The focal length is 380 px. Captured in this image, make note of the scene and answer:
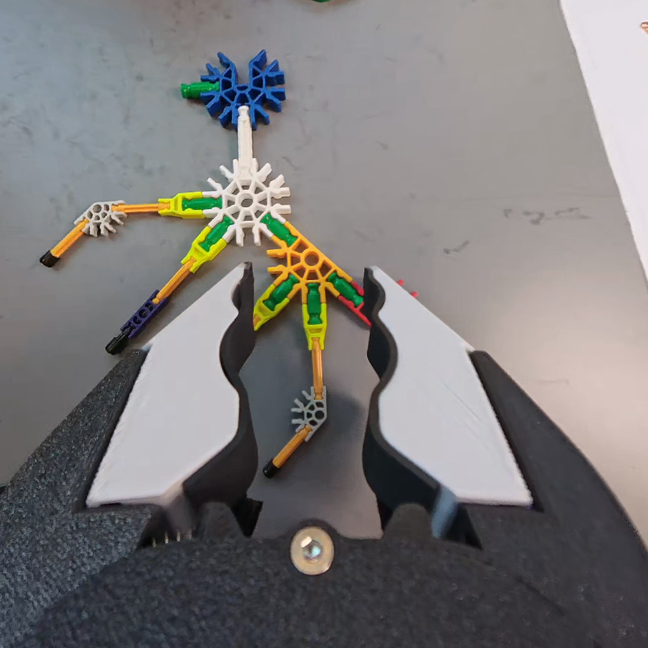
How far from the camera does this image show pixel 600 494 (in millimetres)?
66

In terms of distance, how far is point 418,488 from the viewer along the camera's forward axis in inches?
2.69

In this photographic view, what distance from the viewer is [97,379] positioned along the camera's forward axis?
0.157 meters

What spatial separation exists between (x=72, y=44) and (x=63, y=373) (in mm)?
152

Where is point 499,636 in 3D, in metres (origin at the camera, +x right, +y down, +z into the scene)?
(0.020, 0.036, 0.046)

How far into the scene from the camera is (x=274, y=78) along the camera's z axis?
0.534ft

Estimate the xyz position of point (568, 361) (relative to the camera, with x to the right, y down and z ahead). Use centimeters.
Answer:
(10.3, 1.5, 16.4)

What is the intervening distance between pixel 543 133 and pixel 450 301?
88 millimetres

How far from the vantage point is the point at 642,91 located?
6.78 inches

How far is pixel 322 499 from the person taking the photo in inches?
6.19

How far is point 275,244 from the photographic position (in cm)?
16.3

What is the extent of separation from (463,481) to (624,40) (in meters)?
0.223

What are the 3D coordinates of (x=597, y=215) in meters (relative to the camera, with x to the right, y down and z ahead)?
(0.120, -0.049, 0.168)

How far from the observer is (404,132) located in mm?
168

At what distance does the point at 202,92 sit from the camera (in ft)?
0.529
